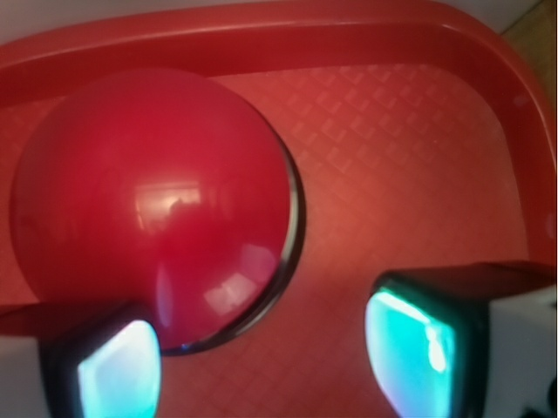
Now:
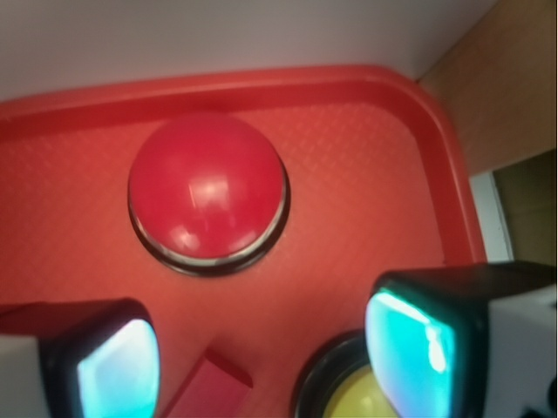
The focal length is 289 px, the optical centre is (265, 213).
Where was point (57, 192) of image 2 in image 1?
out of view
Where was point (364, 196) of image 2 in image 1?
[425, 214]
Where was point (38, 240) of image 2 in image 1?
out of view
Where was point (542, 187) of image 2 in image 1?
out of view
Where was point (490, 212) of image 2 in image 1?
out of view
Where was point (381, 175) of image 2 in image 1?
[451, 180]
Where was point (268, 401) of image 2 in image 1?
out of view
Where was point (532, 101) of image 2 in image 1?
out of view
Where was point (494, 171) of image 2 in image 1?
out of view
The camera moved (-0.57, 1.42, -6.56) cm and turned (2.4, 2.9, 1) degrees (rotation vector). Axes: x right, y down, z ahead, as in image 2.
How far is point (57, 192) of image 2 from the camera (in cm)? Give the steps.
Same point in image 1: out of view, so can't triangulate
Depth: about 15.5 cm
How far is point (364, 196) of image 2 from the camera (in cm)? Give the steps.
Same point in image 1: (425, 214)
Lens distortion: small
Without the rotation = (425, 214) rotated by (-2.4, -2.9, -1) degrees = (407, 223)
Parallax in x = 407 - 364 = 43 px
Pixels from centre = 407 - 265 = 142 px
Depth = (focal length * move right - pixels from centre * move ahead) / parallax = (289 * (-0.57) - 142 * (-6.56)) / 43 = (-164.73 - (-931.52)) / 43 = 766.79 / 43 = 17.8 cm
